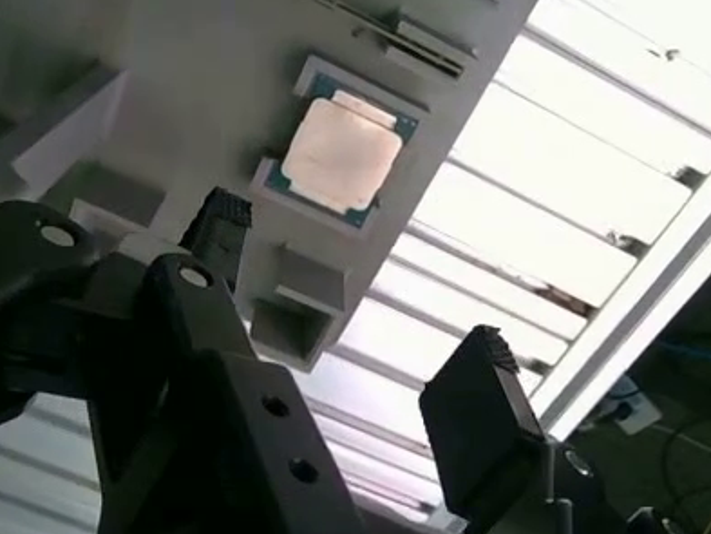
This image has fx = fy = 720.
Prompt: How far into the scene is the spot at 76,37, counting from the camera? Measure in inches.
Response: About 11.8 in

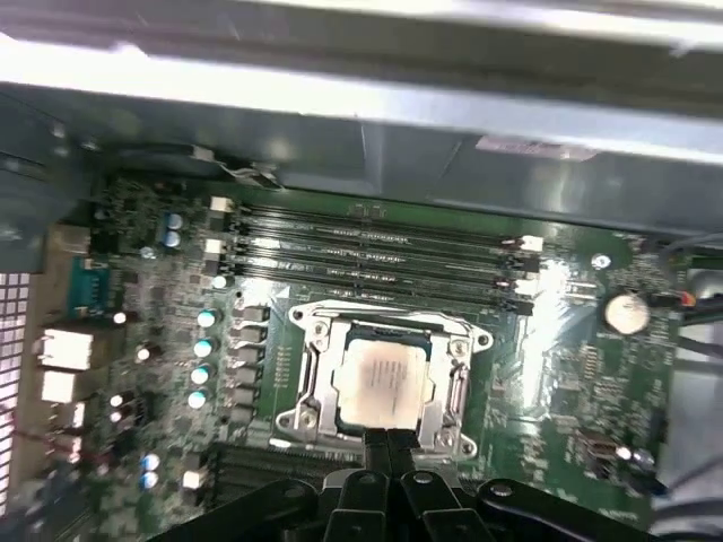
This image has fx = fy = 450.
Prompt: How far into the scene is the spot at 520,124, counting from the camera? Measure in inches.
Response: About 3.0 in

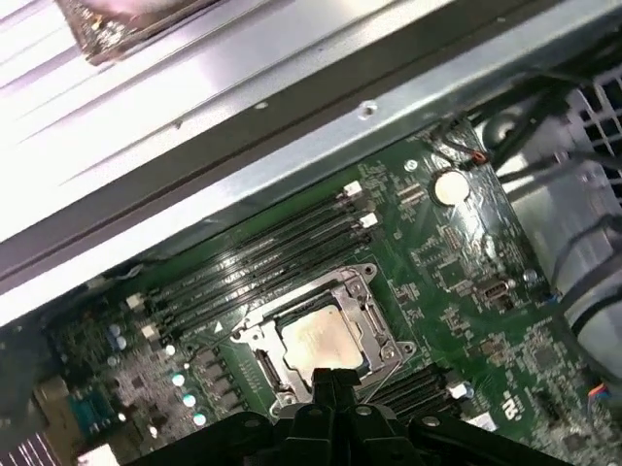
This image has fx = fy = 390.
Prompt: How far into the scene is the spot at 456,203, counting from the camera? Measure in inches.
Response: About 9.2 in

